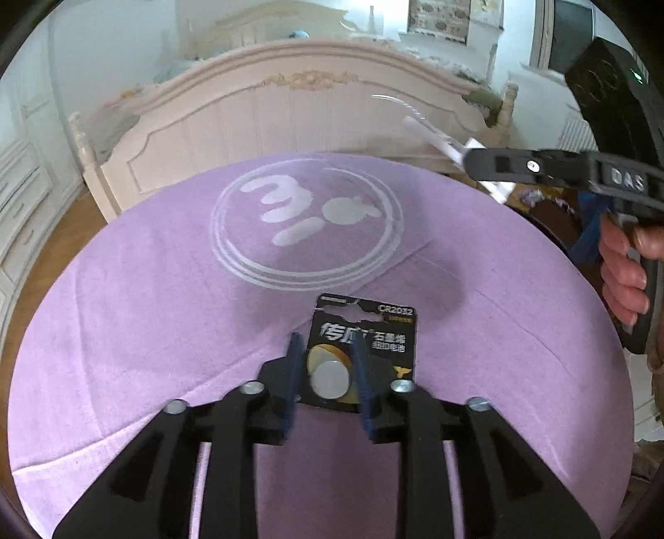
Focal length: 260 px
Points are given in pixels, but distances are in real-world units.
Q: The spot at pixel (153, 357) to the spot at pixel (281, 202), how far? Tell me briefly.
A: Just about 15.0 cm.
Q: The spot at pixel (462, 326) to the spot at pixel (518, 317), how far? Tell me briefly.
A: Just about 5.1 cm.
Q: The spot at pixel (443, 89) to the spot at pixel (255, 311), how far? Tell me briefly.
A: Just about 109.0 cm.
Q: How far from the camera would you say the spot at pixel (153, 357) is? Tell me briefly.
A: Maybe 11.9 cm.
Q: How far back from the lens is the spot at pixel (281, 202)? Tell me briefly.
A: About 20.0 cm.
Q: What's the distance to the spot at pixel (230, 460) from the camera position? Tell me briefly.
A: 4.5 cm or so.
